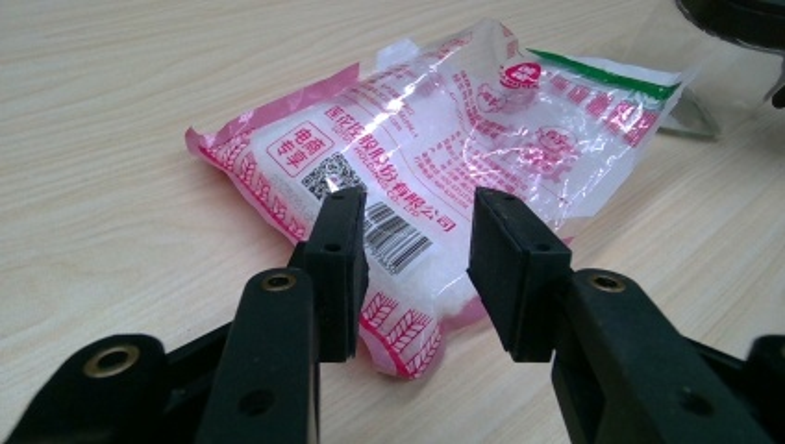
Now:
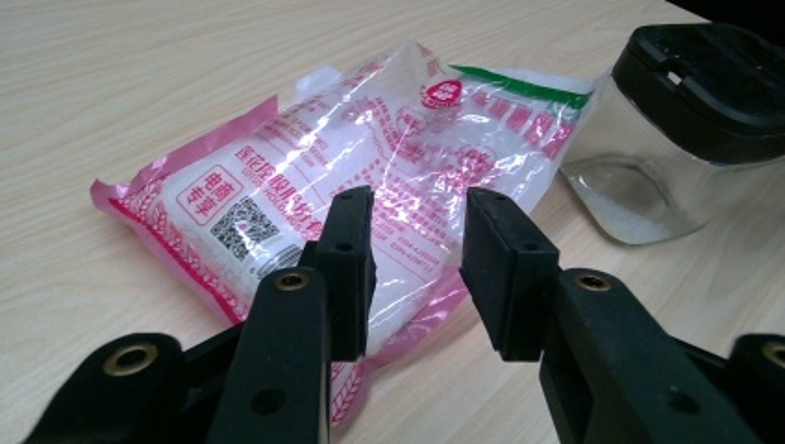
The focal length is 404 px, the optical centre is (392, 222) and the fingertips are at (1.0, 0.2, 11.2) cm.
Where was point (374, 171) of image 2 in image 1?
[455, 142]
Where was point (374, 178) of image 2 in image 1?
[455, 149]
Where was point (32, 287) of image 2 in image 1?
[127, 222]
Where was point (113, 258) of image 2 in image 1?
[204, 201]
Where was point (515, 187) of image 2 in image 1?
[595, 170]
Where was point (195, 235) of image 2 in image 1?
[284, 186]
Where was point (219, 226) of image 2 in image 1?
[310, 178]
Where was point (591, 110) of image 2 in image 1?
[676, 102]
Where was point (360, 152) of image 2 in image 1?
[443, 122]
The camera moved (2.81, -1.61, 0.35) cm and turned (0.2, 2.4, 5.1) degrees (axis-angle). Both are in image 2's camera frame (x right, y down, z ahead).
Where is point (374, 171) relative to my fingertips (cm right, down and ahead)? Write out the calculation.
Match in image 1: (455, 142)
Lens distortion: small
With the camera's turn undone = (455, 142) rotated by (-0.2, -2.4, -5.1) degrees = (431, 139)
Shift in x = 431 − 374 = 57 px
Pixels from centre = 431 − 392 = 39 px
Depth = (focal length × move right − pixels from centre × move ahead) ÷ shift = (404 × 2.81 − 39 × 0.35) ÷ 57 = (1135.24 − 13.65) ÷ 57 = 1121.59 ÷ 57 = 19.7 cm
Right of the camera = (x − centre x) × depth ÷ focal length = (374 − 392) × 19.7 ÷ 404 = -0.9 cm
Down from the camera = (y − centre y) × depth ÷ focal length = (171 − 222) × 19.7 ÷ 404 = -2.5 cm
Offset = (right, down, depth) − fingertips = (-0.9, -2.5, 19.7) − (1.0, 0.2, 11.2) = (-1.9, -2.7, 8.5) cm
Between the fingers? no
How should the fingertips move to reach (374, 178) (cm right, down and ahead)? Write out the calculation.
Match in image 1: (455, 149)
Lens distortion: small
With the camera's turn undone = (455, 149) rotated by (-0.2, -2.4, -5.1) degrees = (431, 146)
Shift in x = 431 − 374 = 57 px
Pixels from centre = 431 − 392 = 39 px
Depth = (focal length × move right − pixels from centre × move ahead) ÷ shift = (404 × 2.81 − 39 × 0.35) ÷ 57 = (1135.24 − 13.65) ÷ 57 = 1121.59 ÷ 57 = 19.7 cm
Right of the camera = (x − centre x) × depth ÷ focal length = (374 − 392) × 19.7 ÷ 404 = -0.9 cm
Down from the camera = (y − centre y) × depth ÷ focal length = (178 − 222) × 19.7 ÷ 404 = -2.1 cm
Offset = (right, down, depth) − fingertips = (-0.9, -2.1, 19.7) − (1.0, 0.2, 11.2) = (-1.9, -2.3, 8.5) cm
Between the fingers? no
